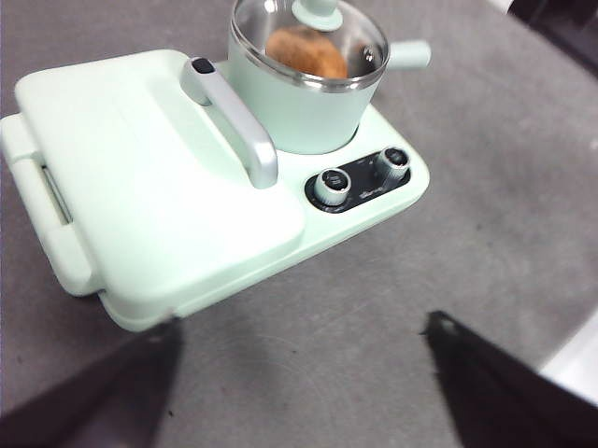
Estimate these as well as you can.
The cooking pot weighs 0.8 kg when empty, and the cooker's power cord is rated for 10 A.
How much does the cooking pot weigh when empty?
The cooking pot weighs 0.8 kg when empty.

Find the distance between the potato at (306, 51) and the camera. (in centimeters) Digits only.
41

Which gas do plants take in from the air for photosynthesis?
Carbon dioxide

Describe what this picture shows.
A pale green electric cooker with a covered griddle and a lidded pot holding an orange-brown, potato-like item sits on a dark grey surface.

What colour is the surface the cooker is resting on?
The surface is dark grey.

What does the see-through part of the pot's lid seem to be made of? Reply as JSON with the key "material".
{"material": "glass"}

